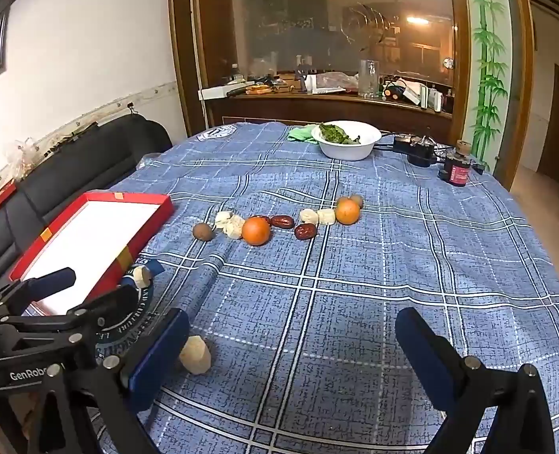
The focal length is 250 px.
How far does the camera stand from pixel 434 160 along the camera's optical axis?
421 mm

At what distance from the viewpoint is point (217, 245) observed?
10.74 inches

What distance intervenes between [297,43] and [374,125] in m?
0.57

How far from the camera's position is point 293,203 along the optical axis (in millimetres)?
338

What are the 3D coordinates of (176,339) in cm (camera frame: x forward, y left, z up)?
(8.2, 4.1, -4.3)

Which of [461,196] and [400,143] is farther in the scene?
[400,143]

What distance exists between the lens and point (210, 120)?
1.19 metres

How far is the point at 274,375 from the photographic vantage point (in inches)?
6.11

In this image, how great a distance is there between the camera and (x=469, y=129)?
636mm

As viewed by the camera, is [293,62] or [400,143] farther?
[293,62]

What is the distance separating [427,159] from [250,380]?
483mm

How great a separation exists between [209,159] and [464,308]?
51.8 cm

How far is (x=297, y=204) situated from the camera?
0.34 m

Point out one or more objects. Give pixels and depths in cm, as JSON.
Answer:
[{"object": "kiwi", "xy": [202, 231], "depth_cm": 28.2}, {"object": "table", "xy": [374, 297], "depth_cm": 20.3}]

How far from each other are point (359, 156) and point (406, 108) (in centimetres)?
39.8

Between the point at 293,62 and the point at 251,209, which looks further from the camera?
the point at 293,62

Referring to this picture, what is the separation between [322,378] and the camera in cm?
15.0

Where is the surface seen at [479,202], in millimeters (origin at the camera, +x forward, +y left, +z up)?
(297, -322, 46)
